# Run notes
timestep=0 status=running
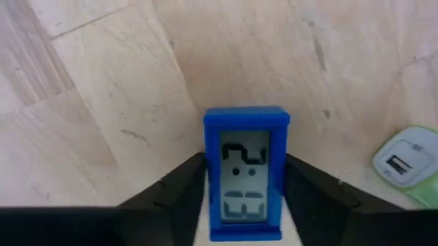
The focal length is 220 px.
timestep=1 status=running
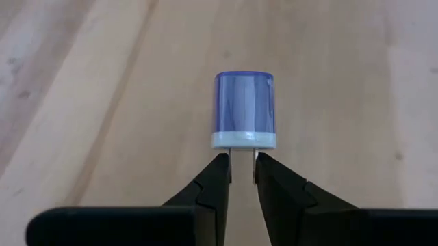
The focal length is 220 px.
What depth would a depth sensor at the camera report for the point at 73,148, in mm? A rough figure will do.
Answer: 127 mm
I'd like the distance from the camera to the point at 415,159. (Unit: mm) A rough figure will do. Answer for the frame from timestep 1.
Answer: 139 mm
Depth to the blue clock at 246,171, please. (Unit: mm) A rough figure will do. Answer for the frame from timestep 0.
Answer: 98 mm
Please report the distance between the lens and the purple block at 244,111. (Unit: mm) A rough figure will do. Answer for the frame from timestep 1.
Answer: 99 mm
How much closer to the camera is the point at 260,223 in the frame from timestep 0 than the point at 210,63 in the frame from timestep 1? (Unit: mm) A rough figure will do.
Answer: 51 mm
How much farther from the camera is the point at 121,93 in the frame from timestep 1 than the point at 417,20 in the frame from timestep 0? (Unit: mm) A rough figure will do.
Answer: 50 mm
